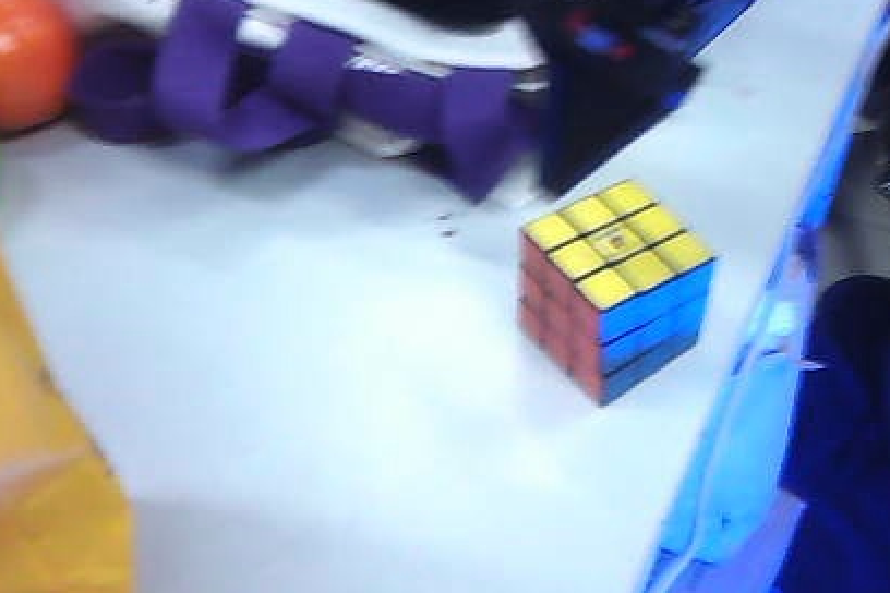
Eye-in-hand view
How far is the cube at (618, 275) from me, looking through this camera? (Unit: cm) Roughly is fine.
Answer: 38 centimetres.
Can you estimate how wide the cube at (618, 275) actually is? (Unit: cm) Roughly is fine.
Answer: 8 centimetres.
